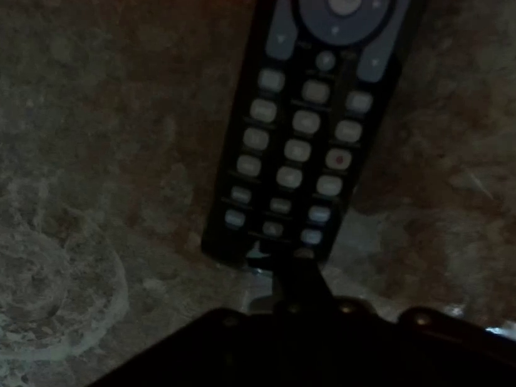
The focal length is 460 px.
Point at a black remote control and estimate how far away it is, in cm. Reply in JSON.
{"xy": [327, 44], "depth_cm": 13.1}
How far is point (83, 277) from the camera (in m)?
0.225
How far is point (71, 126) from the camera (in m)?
0.191
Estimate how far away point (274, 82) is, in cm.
13.9
